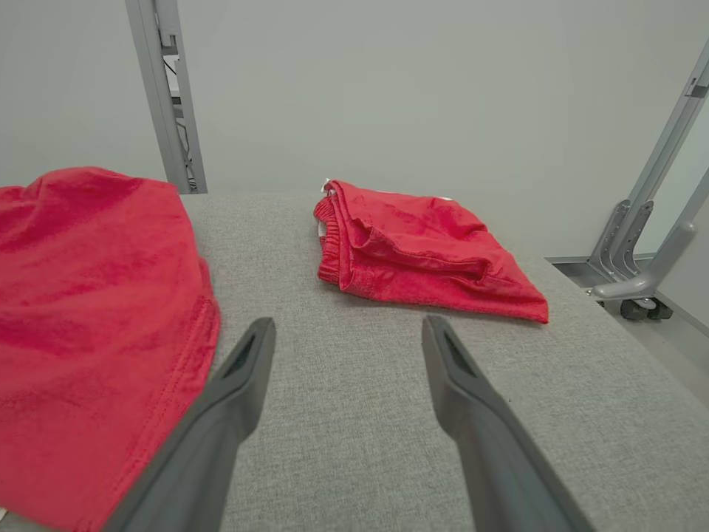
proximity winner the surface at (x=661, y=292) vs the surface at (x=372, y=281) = The surface at (x=372, y=281).
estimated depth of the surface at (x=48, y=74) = 55.1 centimetres.
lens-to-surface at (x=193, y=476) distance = 5.7 centimetres.
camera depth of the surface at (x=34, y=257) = 23.8 centimetres.
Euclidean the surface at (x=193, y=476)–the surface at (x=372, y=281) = 19.1 centimetres.
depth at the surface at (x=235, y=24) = 58.3 centimetres.
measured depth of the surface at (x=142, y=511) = 5.0 centimetres.
